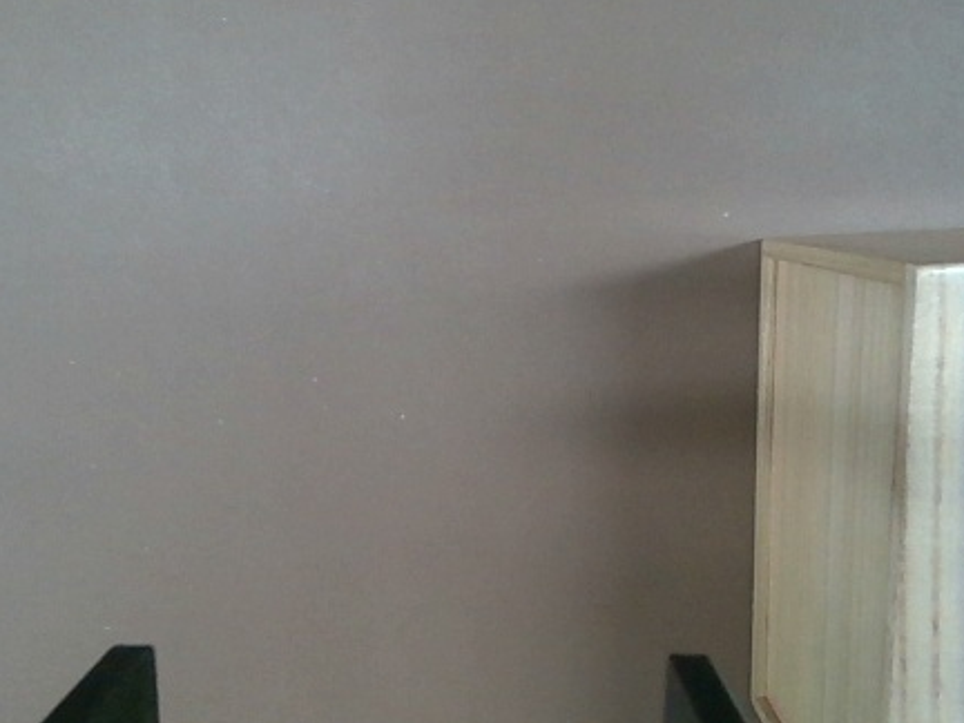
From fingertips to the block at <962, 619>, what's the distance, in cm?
35.0 cm
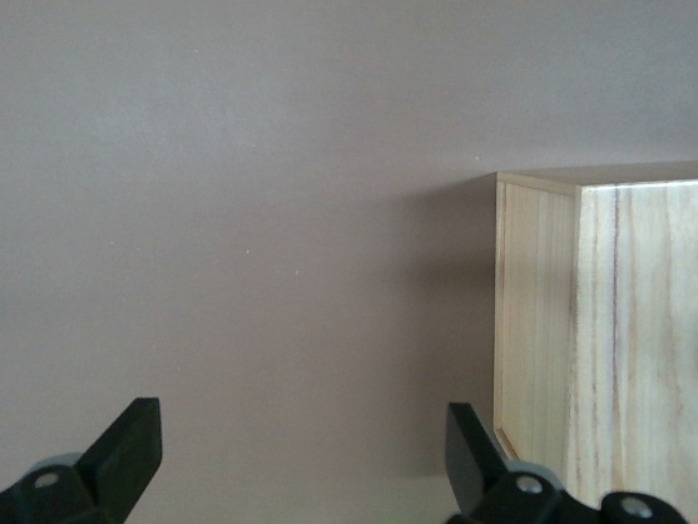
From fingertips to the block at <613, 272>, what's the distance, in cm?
32.9 cm
